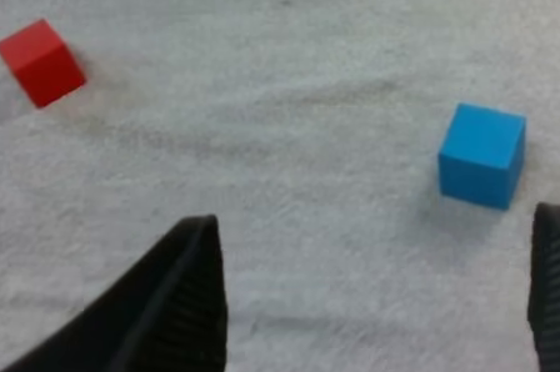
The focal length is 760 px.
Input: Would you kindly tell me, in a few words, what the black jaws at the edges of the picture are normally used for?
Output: Gripping and holding objects.
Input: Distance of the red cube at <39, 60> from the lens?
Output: 53.0 centimetres
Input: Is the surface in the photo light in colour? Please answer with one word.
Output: Yes
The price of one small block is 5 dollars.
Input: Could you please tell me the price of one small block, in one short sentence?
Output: One small block costs 5 dollars.
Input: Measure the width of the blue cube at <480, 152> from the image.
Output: 5.0 centimetres
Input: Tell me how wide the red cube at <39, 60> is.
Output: 4.0 centimetres
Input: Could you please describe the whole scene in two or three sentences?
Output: A red cube and a blue cube rest on a pale grey, slightly uneven surface. Two dark gripper fingers reach into view from the lower left and the right edge.
